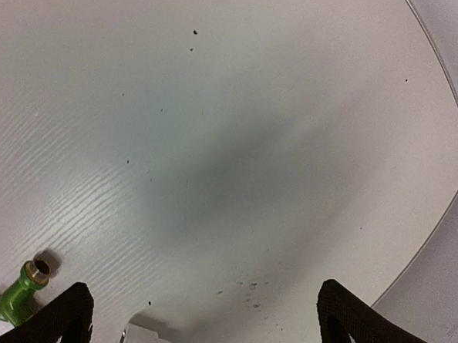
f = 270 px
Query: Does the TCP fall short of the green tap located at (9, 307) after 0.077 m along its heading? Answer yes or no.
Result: no
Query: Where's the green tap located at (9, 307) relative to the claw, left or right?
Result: left
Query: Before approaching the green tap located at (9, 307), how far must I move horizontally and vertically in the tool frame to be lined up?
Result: 0.188 m to the left, then 0.113 m down
